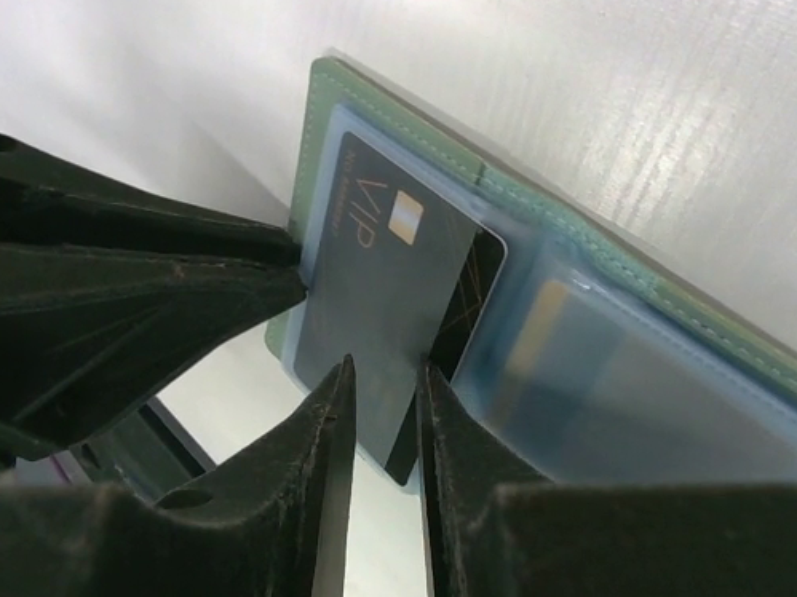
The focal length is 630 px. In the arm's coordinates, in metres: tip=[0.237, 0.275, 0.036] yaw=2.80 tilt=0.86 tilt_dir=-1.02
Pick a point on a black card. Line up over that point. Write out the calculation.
Black card: pixel (404, 267)
Where the gripper would land: (422, 358)
Gap right in the image: about -0.005 m
Gap up in the image: about 0.023 m
Image right, in the arm's axes = (cos(yaw), sin(yaw)) = (cos(2.80), sin(2.80)) = (-0.942, 0.335)
Image up, in the arm's axes = (-sin(yaw), cos(yaw)) = (-0.335, -0.942)
Move = gap right * image right + gap up * image up = -0.005 * (-0.942, 0.335) + 0.023 * (-0.335, -0.942) = (-0.003, -0.023) m
New position = tip + move = (0.237, 0.275) + (-0.003, -0.023) = (0.234, 0.252) m
Length of the move = sqrt((-0.003)^2 + (-0.023)^2) = 0.023 m
Lined up before moving (within 0.02 m)? 0.023 >= 0.02, so no
